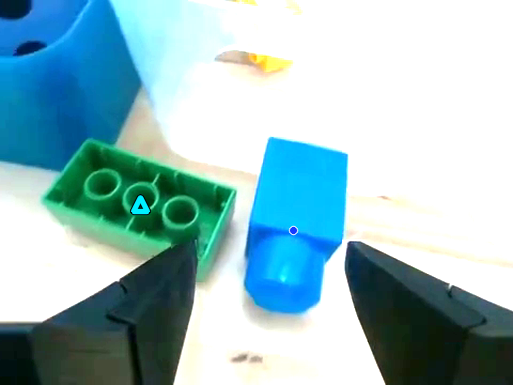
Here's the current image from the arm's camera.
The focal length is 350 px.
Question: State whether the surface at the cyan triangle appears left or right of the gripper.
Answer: It's left for the surface at the cyan triangle.

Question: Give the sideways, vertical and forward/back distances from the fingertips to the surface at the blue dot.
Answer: Looks like 0.7 cm to the right, 0.5 cm up and 0.6 cm forward.

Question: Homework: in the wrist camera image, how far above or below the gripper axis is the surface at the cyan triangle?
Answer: Jog 0.5 cm up.

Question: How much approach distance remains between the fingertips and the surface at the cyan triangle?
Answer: 2.8 cm.

